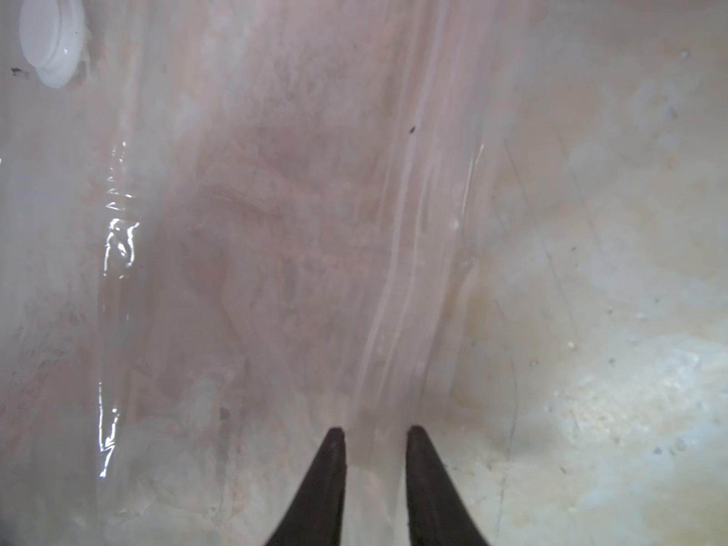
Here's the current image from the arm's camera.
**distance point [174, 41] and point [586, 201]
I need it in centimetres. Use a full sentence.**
Point [174, 41] and point [586, 201] sit about 19.4 cm from each other.

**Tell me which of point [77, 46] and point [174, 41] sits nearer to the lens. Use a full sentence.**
Between point [77, 46] and point [174, 41], the one that comes first in depth is point [174, 41].

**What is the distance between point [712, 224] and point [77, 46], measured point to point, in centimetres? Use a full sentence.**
The distance separating point [712, 224] and point [77, 46] is roughly 30.1 cm.

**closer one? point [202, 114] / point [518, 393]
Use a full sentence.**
Of point [202, 114] and point [518, 393], nearest the camera position is point [518, 393].

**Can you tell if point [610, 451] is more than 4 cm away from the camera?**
Yep

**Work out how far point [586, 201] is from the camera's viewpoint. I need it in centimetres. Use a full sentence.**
From where the picture was taken, point [586, 201] is about 9.4 cm away.

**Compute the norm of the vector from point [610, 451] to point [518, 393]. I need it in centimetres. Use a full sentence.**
Taking depth into account, point [610, 451] and point [518, 393] are 3.1 cm apart.

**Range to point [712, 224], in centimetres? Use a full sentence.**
The distance between the lens and point [712, 224] is 8.4 cm.

